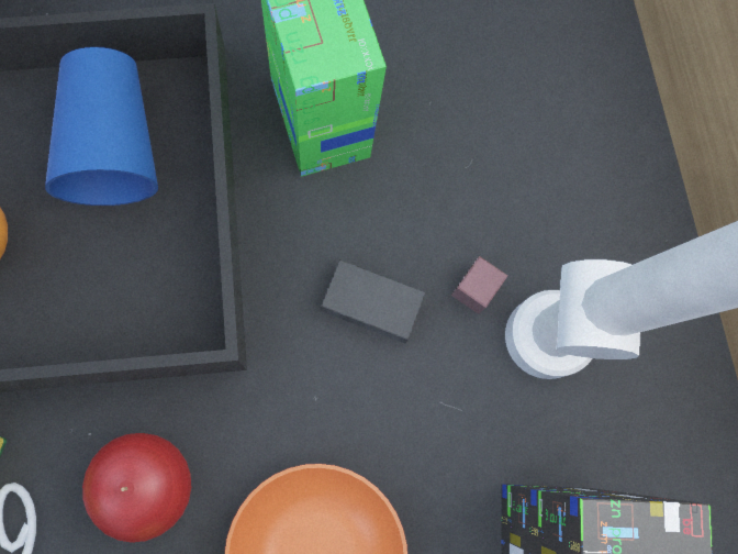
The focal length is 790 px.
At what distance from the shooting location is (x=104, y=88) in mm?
630

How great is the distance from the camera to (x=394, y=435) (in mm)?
666

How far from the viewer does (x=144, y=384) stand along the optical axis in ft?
2.172

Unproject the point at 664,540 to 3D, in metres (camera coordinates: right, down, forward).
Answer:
(0.169, 0.150, 0.461)

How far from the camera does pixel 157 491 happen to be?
577 mm

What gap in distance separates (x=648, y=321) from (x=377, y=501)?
0.866 feet

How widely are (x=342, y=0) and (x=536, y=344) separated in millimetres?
309

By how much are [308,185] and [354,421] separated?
0.695 ft

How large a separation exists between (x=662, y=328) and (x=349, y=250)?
28.0 centimetres

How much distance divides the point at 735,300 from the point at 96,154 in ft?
1.499

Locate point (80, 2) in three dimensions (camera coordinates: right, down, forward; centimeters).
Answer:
(-27.0, -25.7, 73.3)

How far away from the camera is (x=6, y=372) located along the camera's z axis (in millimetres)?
584

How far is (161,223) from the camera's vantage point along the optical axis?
0.689 meters

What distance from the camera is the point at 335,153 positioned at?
2.229 ft

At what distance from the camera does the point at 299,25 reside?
0.550 metres

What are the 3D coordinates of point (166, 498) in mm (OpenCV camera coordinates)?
(-150, 164, 581)

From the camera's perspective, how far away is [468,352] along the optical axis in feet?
2.248
